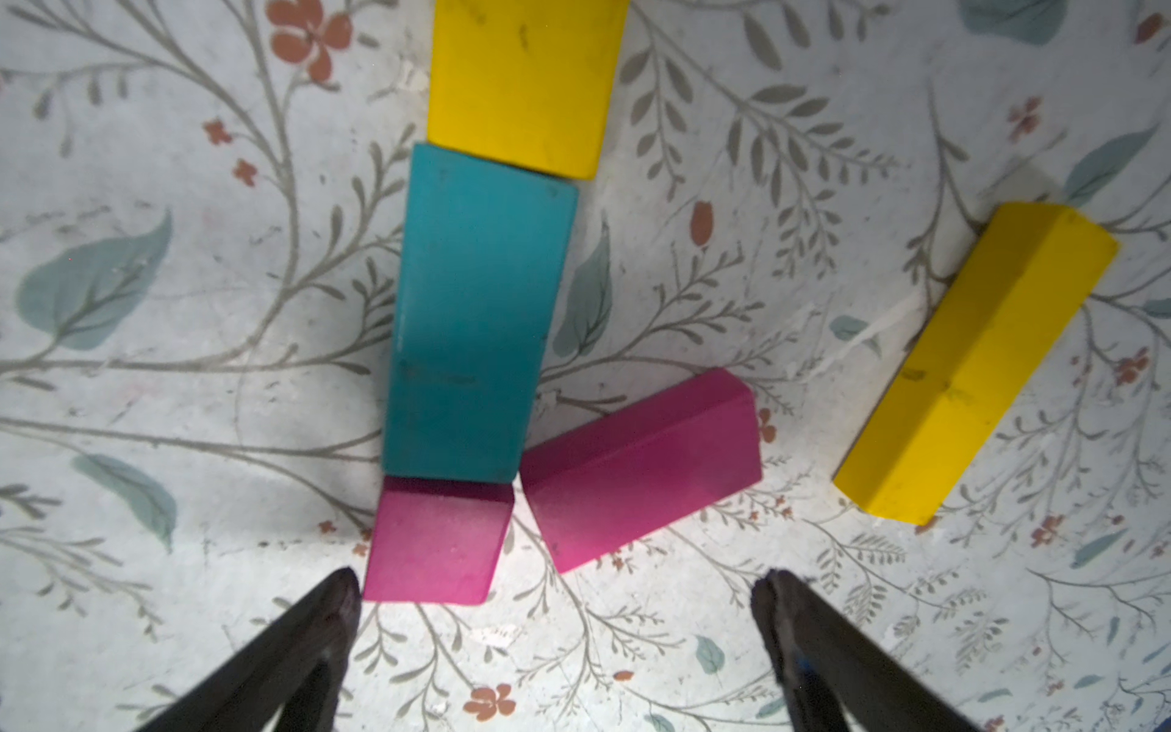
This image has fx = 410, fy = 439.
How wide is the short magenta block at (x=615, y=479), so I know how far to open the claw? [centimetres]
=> approx. 3.0 centimeters
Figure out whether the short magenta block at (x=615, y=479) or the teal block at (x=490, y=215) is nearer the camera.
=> the teal block
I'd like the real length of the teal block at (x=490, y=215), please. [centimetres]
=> approx. 5.8 centimeters
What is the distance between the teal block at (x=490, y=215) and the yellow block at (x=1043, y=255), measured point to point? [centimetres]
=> approx. 14.0 centimeters
